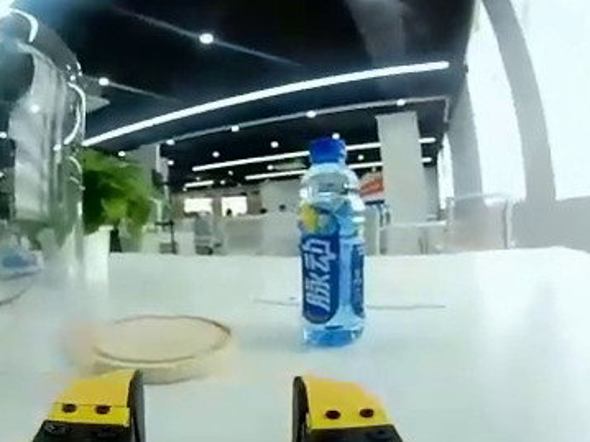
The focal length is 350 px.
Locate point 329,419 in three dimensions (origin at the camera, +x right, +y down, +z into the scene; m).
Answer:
(0.011, 0.050, 0.078)

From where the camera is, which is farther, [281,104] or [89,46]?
[281,104]

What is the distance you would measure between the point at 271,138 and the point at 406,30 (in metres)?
2.57

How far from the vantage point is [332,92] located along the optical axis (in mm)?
4591

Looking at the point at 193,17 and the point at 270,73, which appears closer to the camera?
the point at 193,17

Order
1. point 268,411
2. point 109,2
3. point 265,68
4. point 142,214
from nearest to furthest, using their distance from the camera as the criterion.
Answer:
point 268,411
point 142,214
point 109,2
point 265,68

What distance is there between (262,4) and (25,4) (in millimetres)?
2156

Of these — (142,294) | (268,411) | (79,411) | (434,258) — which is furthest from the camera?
(434,258)

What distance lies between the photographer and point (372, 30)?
3.25 meters

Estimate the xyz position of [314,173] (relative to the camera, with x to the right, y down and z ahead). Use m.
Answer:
(0.020, -0.047, 0.344)

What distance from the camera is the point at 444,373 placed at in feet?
0.81

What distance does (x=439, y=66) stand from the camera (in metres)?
3.83

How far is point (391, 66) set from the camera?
3879 mm

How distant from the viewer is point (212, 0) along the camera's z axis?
2572 millimetres

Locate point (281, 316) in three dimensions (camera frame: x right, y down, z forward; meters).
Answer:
(-0.015, 0.128, 0.459)

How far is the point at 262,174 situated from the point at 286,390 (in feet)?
15.97

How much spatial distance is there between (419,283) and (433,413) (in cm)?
44.0

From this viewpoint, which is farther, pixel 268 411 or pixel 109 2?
pixel 109 2

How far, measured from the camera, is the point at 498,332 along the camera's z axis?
313 mm

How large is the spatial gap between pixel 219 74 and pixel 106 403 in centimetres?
418.9

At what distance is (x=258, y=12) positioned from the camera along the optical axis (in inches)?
111.78

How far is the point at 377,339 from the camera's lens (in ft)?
1.14

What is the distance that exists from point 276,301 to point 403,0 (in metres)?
3.38
